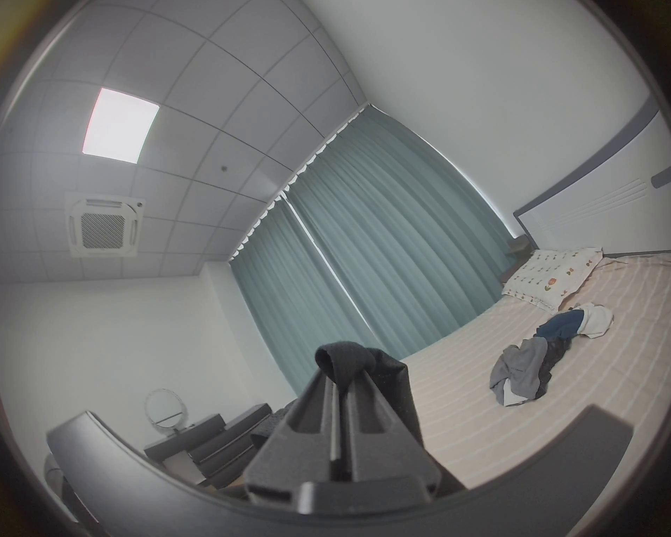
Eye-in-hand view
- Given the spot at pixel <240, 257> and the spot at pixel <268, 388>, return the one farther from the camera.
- the spot at pixel <240, 257>
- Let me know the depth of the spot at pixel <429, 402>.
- 0.7 metres
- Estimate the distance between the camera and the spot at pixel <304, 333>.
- 2.3 metres
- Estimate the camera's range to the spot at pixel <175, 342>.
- 1.8 metres
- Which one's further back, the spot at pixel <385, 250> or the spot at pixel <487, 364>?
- the spot at pixel <385, 250>
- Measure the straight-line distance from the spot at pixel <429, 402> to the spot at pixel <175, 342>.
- 2.8 metres
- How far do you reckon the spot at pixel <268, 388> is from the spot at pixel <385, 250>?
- 2.4 metres
